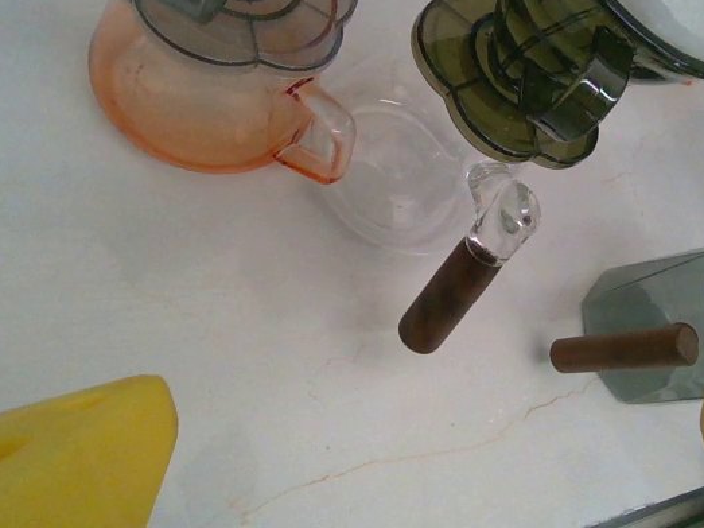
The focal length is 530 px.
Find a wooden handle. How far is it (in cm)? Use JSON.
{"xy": [672, 345], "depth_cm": 24.5}
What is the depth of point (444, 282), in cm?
22.4
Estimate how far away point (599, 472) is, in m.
0.31
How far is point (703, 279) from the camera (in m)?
0.28
